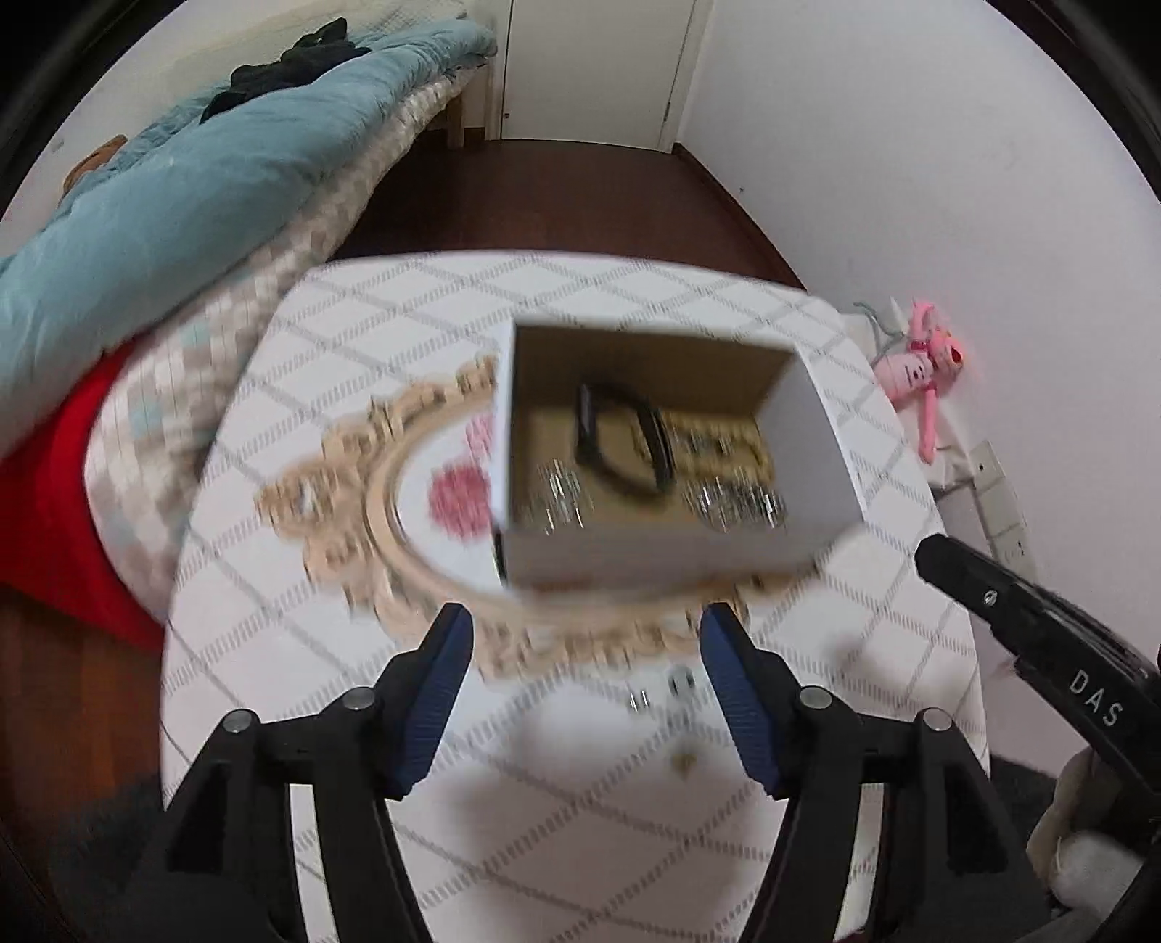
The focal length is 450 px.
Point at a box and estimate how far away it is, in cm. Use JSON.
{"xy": [654, 545], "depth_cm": 18.6}
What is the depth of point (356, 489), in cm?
23.2
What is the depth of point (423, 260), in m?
0.342
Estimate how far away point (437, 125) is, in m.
1.431
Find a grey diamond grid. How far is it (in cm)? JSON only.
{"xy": [554, 820], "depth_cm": 16.6}
